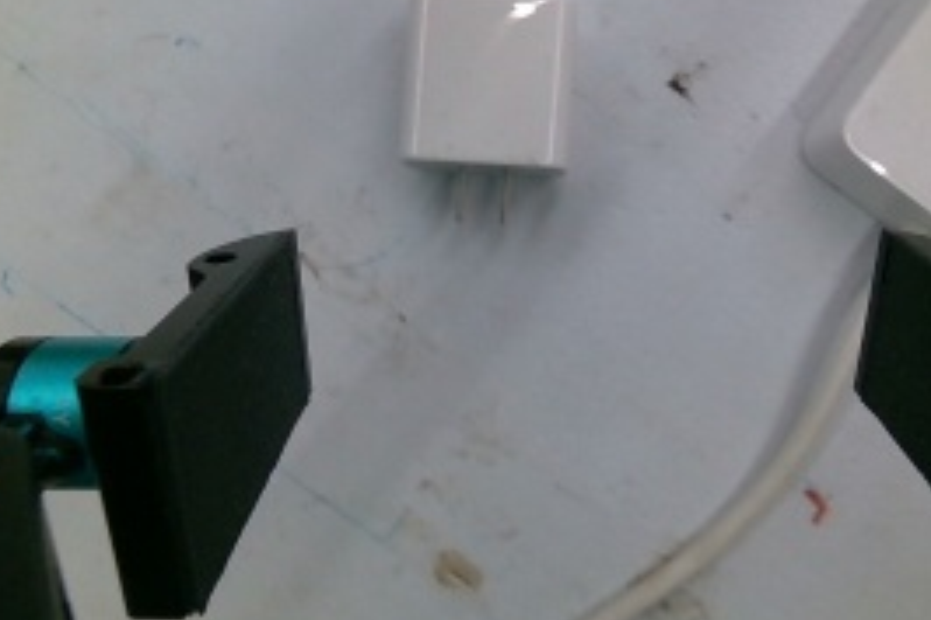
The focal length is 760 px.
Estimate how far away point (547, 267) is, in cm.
23.4
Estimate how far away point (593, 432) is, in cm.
23.4
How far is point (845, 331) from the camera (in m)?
0.23
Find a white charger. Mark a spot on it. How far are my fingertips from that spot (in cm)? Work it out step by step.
Where the fingertips would meet: at (586, 279), depth ~ 11.2 cm
White charger: at (488, 78), depth ~ 21.1 cm
Ahead = object depth - fingertip depth = 21.1 - 11.2 = 9.9 cm
Right of the fingertips ~ -1.8 cm
Down from the fingertips ~ -5.4 cm
Distance = sqrt(ahead**2 + right**2 + down**2) = sqrt(9.9**2 + (-1.8)**2 + (-5.4)**2) = 11.4 cm
